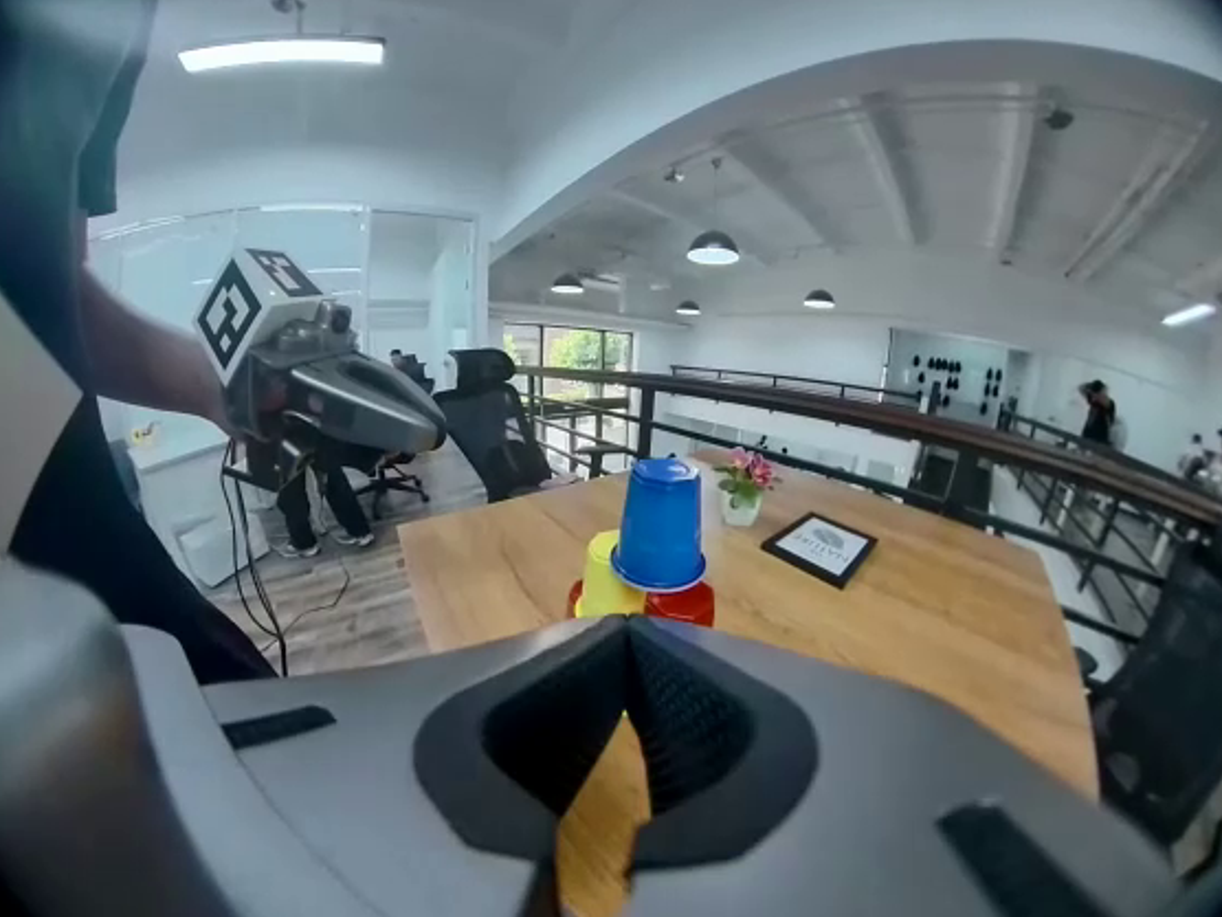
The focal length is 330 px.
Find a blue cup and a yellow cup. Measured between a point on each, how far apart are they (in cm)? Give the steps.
Blue cup: pixel (658, 555), depth ≈ 22.0 cm
Yellow cup: pixel (609, 594), depth ≈ 25.8 cm
Offset across the image ≈ 5.7 cm
Depth offset = 25.8 - 22.0 = 3.8 cm
Straight-line distance = sqrt(offset across the image^2 + depth offset^2) = sqrt(5.7^2 + 3.8^2) = 6.9 cm
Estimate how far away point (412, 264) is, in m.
2.769
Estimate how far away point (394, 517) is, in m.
2.082
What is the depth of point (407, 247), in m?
2.661
